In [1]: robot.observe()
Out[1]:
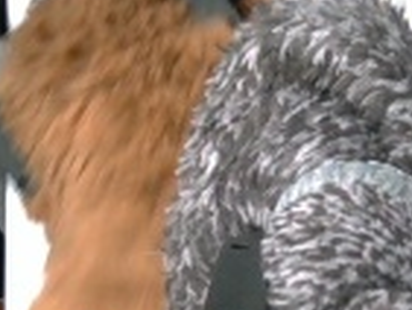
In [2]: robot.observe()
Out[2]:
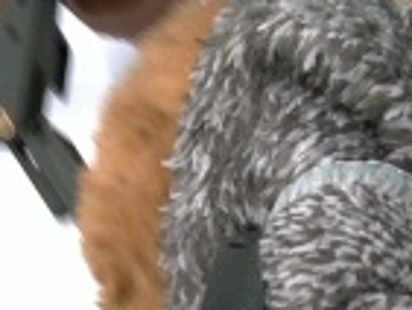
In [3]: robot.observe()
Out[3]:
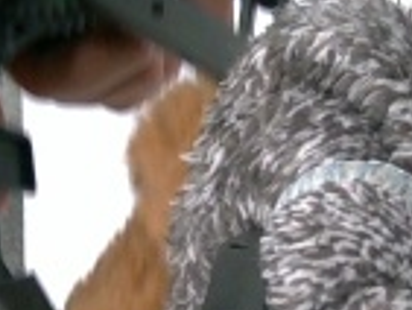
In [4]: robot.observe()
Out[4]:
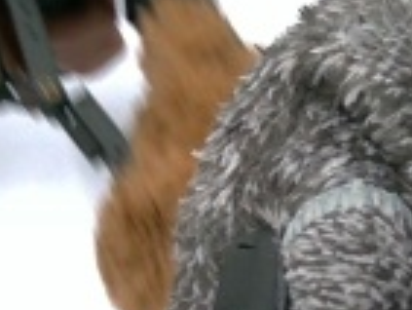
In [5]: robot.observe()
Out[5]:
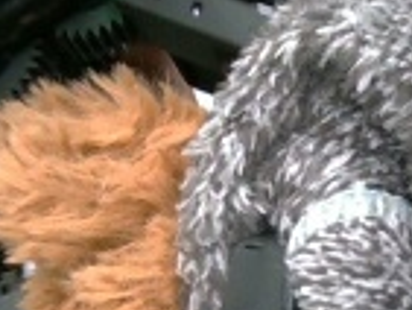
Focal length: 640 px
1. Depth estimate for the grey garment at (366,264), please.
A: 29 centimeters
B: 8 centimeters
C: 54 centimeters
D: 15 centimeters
B: 8 centimeters
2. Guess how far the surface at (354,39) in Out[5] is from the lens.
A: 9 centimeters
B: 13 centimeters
A: 9 centimeters
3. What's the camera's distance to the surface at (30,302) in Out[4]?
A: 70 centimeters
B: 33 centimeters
B: 33 centimeters
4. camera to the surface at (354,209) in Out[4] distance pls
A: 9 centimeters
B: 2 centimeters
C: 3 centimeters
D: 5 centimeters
A: 9 centimeters
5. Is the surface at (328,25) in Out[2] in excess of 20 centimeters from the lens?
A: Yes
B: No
B: No
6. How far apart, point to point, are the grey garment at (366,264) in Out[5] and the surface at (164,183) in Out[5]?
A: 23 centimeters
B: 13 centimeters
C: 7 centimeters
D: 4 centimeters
C: 7 centimeters
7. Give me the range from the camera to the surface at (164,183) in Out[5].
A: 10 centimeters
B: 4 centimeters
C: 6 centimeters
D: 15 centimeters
D: 15 centimeters
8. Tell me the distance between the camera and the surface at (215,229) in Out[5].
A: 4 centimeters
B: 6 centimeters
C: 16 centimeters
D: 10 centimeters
D: 10 centimeters
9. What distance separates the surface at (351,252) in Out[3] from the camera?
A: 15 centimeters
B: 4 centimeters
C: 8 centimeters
C: 8 centimeters
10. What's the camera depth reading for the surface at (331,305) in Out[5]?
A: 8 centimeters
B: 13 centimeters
A: 8 centimeters
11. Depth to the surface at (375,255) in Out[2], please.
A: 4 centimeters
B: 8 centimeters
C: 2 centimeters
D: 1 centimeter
B: 8 centimeters
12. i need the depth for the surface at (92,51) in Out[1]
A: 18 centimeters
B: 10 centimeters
A: 18 centimeters
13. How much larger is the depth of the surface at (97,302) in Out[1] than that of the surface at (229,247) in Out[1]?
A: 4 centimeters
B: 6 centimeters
B: 6 centimeters
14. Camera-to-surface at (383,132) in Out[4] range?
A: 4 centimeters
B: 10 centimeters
B: 10 centimeters
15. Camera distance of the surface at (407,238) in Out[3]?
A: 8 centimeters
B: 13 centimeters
A: 8 centimeters
